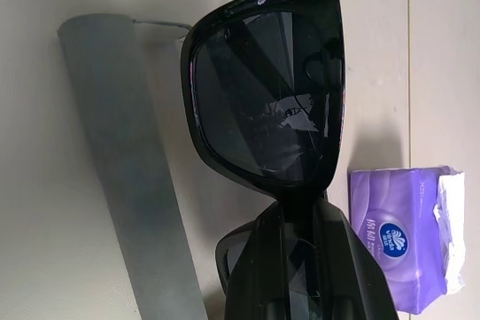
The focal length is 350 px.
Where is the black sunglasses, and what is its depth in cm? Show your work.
Location: (264, 87)
Edge pixels: (182, 90), (343, 90)
Size in pixels = 343 − 182 = 161 px
Actual size ≈ 5.2 cm
Distance = focal length × actual size / size in pixels = 350 × 5.2 / 161 = 11.3 cm
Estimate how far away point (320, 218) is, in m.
0.11
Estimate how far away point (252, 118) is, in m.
0.11
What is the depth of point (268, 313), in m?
0.08
